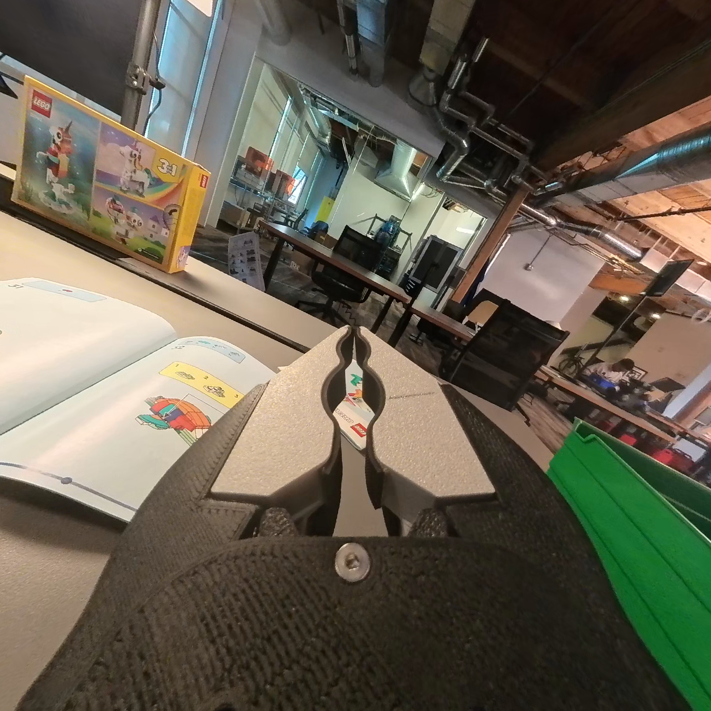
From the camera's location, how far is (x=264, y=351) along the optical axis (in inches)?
13.32

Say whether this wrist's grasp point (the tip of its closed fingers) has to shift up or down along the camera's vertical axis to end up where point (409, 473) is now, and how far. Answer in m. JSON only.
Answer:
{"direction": "down", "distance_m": 0.041}

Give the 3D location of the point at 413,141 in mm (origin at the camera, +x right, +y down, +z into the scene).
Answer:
(832, -3072, 4285)

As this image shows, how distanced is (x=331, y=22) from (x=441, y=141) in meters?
2.04

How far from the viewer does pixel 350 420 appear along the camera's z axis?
0.28 metres

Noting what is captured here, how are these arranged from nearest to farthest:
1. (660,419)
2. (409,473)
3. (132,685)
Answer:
(132,685) < (409,473) < (660,419)

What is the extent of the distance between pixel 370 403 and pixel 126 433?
5.40 inches

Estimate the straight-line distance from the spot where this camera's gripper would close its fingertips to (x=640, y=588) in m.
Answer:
0.22

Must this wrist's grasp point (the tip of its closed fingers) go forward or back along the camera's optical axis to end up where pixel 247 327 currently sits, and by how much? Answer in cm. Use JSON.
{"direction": "forward", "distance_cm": 23.7}

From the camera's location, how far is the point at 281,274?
14.252ft

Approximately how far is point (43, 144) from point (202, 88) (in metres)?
5.32

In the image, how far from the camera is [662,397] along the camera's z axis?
4.44 metres

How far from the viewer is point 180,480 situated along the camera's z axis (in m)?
0.07

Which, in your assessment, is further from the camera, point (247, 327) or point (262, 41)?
point (262, 41)

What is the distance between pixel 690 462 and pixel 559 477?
7068mm

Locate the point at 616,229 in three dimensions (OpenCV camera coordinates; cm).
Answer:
(427.4, -206.6, 488.7)

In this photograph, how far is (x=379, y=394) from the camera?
3.76 inches

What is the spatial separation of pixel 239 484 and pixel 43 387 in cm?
17.4

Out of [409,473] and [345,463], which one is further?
[345,463]

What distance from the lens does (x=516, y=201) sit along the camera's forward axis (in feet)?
14.46

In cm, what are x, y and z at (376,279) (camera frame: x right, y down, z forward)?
(16.8, -62.4, 243.2)

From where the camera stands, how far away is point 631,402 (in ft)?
8.62

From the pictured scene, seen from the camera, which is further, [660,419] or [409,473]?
[660,419]

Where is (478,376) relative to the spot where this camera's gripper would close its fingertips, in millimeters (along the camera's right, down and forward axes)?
(818, 152, 1822)

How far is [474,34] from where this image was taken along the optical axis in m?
2.92

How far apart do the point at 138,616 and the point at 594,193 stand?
192.75 inches

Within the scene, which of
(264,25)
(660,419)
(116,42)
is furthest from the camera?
(660,419)
